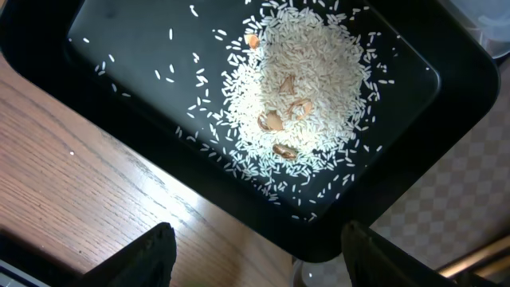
distance from fingertips to the black tray @ x=450, y=91 (metres): 0.19
